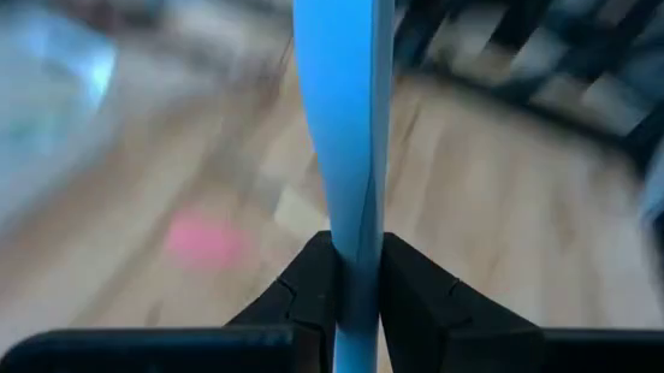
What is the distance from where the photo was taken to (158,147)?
1.278 feet

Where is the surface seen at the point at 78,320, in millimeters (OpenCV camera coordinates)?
(-181, 96, 272)

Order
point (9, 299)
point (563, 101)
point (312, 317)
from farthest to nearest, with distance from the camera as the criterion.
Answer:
point (563, 101)
point (9, 299)
point (312, 317)

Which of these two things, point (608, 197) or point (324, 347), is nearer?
point (324, 347)

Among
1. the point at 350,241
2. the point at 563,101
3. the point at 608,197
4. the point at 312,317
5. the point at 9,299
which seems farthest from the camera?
the point at 563,101

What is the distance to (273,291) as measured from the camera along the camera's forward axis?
71mm

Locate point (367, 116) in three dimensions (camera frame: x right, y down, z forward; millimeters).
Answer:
(7, -13, 73)

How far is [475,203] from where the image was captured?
17.42 inches

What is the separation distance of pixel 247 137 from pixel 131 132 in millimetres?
118

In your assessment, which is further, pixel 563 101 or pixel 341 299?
pixel 563 101

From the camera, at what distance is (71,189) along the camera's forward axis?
336mm

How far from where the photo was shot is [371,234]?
0.280ft

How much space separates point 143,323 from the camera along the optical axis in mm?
282

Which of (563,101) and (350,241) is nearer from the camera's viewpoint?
(350,241)

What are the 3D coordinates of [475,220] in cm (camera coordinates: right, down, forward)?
(15.5, 3.7, 42.6)

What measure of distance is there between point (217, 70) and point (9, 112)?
226mm

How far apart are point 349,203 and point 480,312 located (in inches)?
1.28

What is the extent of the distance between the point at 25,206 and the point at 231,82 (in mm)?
258

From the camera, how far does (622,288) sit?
41.2 cm

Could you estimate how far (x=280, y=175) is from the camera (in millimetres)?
403

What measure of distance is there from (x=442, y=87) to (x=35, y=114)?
504 millimetres

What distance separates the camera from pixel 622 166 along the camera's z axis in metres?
0.558

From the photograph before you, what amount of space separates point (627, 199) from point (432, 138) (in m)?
0.267
